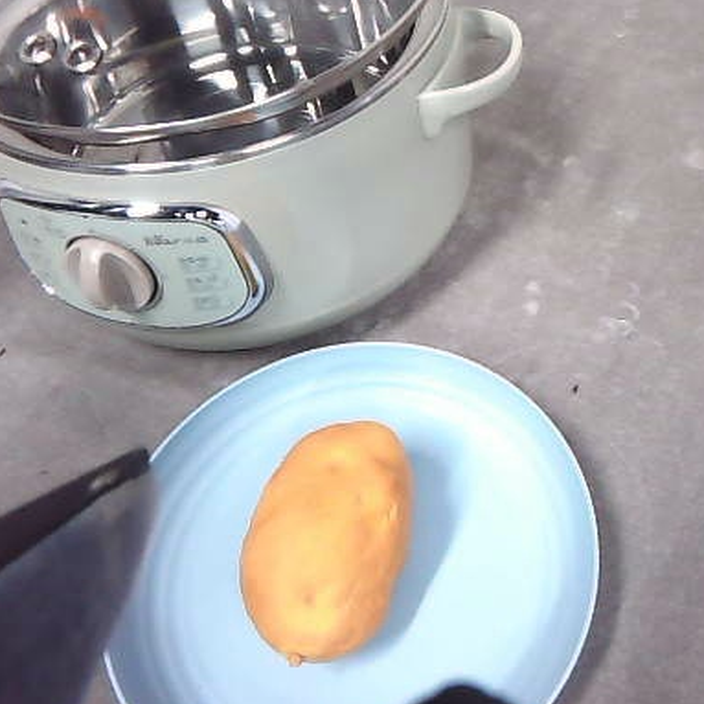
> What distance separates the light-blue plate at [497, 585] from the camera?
approximately 34.2 cm
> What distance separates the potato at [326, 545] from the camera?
approximately 30.0 cm
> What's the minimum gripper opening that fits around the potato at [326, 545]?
approximately 6.0 cm
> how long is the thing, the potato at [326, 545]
approximately 9.3 cm
